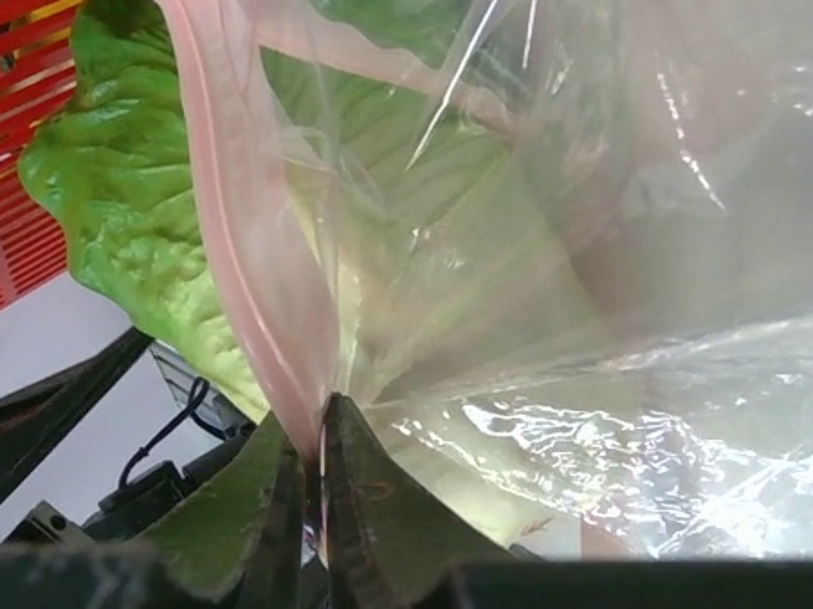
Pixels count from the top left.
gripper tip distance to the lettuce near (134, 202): 0.075m
